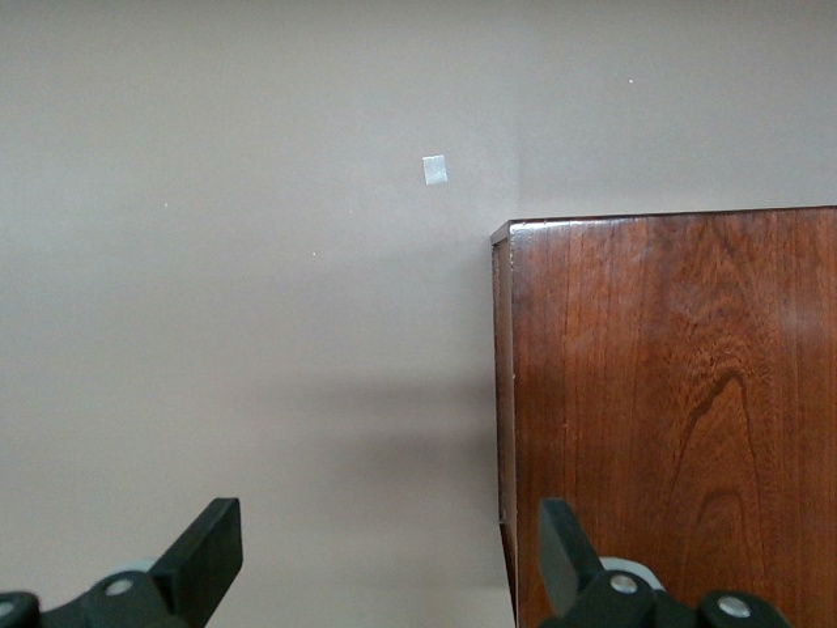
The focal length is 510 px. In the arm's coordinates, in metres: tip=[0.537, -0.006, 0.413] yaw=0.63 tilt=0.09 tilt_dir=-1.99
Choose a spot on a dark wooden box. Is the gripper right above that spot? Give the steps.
Dark wooden box: at (667, 343)
Going straight down, the gripper lands at: (441, 326)
Offset right in the image ≈ 0.171 m
Offset up in the image ≈ 0.014 m (measured parallel to the ground, though from here the point appears below the landing spot)
Image right, in the arm's axes = (cos(yaw), sin(yaw)) = (cos(0.63), sin(0.63)) = (0.808, 0.589)
Image up, in the arm's axes = (-sin(yaw), cos(yaw)) = (-0.589, 0.808)
Move = offset right * image right + offset up * image up = 0.171 * (0.808, 0.589) + 0.014 * (-0.589, 0.808) = (0.130, 0.112) m
New position = tip + move = (0.537, -0.006) + (0.130, 0.112) = (0.667, 0.106) m
Distance to move = sqrt(0.130^2 + 0.112^2) = 0.172 m
Lined up (within 0.02 m)? 0.172 >= 0.02, so no
